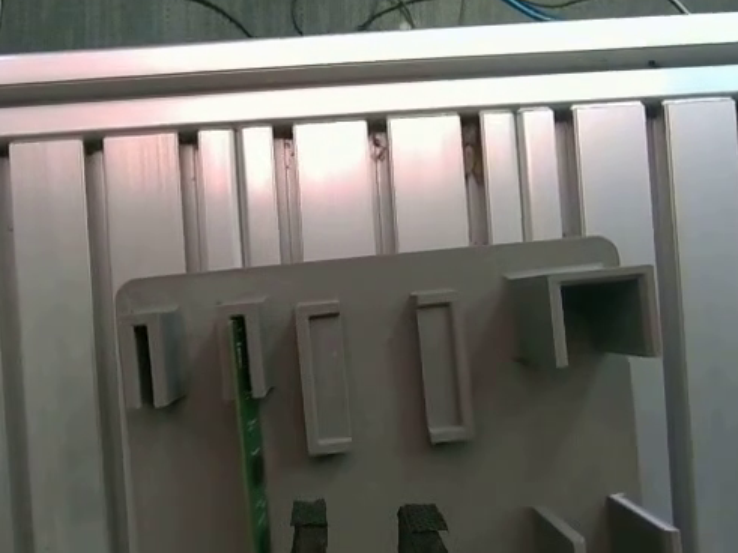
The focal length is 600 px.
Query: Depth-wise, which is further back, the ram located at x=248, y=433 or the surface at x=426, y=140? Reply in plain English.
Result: The surface at x=426, y=140 is more distant.
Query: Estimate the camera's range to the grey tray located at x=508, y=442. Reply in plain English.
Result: I'd estimate 0.244 m.
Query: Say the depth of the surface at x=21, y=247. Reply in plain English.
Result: 0.238 m or so.
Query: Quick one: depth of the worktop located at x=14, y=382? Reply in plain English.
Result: It's 0.236 m away.
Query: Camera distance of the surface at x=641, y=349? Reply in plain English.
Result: I'd say 0.217 m.
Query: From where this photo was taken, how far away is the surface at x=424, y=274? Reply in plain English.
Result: It's about 0.243 m away.
